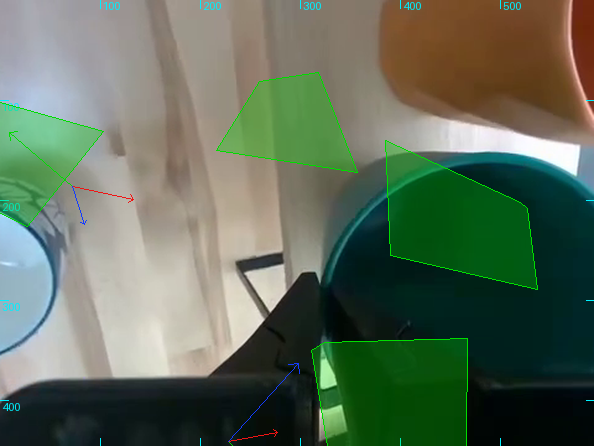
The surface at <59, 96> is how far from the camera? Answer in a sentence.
The surface at <59, 96> lies at roughly 26.8 centimetres from the camera.
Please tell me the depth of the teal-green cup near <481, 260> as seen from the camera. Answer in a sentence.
The distance from the camera to the teal-green cup near <481, 260> comes out to 14.4 centimetres.
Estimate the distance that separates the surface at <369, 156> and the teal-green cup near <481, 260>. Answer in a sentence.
The vector from the surface at <369, 156> to the teal-green cup near <481, 260> has a length of 7.8 centimetres.
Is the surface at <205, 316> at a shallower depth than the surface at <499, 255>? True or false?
False.
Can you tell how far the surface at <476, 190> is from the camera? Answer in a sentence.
From where the picture was taken, the surface at <476, 190> is about 13.8 centimetres away.
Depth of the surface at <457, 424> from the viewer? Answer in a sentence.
The photo places the surface at <457, 424> at a depth of 4.5 centimetres.
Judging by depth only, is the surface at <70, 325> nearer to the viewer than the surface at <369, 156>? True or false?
False.
